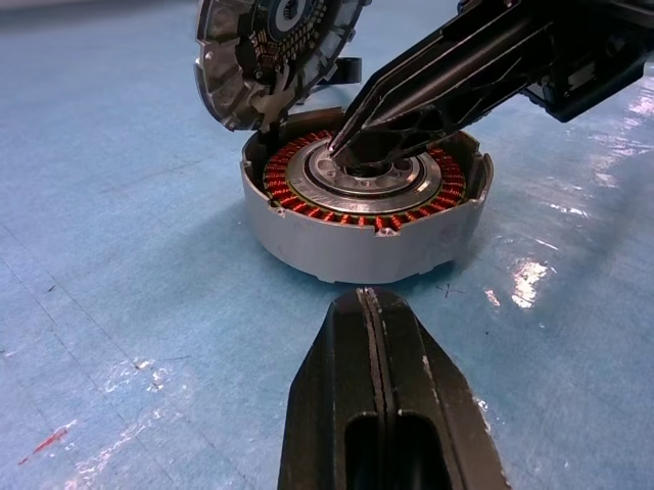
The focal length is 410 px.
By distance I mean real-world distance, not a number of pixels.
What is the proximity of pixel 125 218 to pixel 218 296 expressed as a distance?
0.067 metres

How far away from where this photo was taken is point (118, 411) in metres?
0.109

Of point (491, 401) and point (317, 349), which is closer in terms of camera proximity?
point (317, 349)

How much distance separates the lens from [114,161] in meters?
0.214

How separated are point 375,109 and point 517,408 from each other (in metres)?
0.100

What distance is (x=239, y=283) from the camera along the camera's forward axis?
0.146 meters

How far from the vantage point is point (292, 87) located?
0.549ft

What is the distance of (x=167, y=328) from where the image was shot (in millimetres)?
129

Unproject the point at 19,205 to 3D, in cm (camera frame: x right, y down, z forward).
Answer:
(-14.1, -2.0, 18.2)

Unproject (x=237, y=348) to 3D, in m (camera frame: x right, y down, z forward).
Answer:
(-0.028, 0.031, 0.125)

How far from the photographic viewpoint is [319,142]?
172mm

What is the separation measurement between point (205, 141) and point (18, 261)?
11.5cm

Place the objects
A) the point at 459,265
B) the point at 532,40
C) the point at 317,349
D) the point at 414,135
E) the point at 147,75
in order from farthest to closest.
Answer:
the point at 147,75 > the point at 459,265 > the point at 414,135 > the point at 532,40 > the point at 317,349

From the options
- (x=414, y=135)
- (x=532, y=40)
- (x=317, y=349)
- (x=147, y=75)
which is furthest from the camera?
(x=147, y=75)

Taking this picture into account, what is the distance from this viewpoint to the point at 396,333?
75 mm

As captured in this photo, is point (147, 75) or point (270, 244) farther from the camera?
point (147, 75)

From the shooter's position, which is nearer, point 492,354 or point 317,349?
point 317,349

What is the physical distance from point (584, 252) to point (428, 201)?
0.076m

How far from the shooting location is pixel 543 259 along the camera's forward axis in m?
0.159

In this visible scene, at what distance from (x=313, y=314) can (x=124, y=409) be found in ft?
0.202

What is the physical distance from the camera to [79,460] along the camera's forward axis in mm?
99

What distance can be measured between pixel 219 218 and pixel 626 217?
0.610ft

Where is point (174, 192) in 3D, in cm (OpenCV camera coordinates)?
(-7.3, -2.7, 19.0)
